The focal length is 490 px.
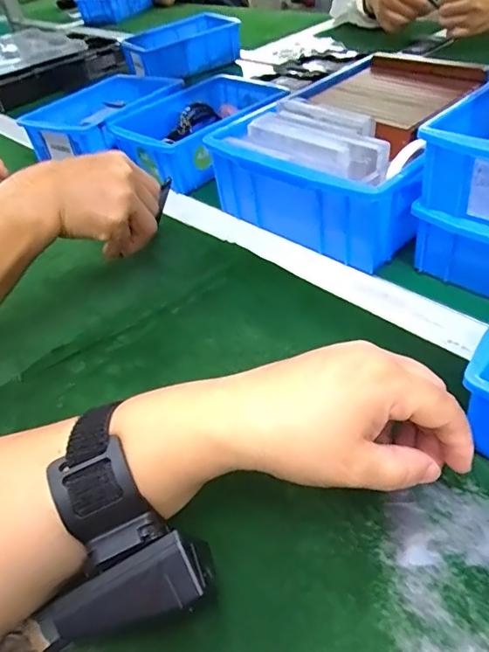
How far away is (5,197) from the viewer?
357 mm

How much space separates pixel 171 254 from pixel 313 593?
324 millimetres

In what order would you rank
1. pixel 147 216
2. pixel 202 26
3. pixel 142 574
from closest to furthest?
pixel 142 574, pixel 147 216, pixel 202 26

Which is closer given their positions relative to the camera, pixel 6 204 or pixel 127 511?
pixel 127 511

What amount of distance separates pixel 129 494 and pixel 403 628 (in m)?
0.140

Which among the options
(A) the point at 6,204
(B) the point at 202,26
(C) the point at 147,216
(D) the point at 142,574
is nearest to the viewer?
(D) the point at 142,574

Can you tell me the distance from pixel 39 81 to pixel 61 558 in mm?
965

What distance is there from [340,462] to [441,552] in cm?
8.6

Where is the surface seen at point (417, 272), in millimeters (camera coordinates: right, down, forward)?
(145, -45, 413)

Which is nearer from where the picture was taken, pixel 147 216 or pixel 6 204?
pixel 6 204

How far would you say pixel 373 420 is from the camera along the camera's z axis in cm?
21.7

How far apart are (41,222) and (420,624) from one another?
33.5 centimetres

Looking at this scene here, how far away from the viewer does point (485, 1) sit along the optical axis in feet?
2.480

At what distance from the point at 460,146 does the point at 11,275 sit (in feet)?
1.072

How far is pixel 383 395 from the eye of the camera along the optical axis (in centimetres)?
21.6

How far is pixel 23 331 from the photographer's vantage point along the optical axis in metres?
0.417

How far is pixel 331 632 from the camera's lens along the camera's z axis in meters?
0.230

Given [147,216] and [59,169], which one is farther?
[147,216]

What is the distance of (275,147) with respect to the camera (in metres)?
0.459

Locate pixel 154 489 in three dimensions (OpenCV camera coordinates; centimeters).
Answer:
(-4.1, 7.4, 22.2)

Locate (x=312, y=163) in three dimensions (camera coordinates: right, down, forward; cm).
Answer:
(6.1, -14.7, 44.3)

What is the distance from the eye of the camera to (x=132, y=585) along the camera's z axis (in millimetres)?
213

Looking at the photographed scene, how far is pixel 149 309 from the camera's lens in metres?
0.418
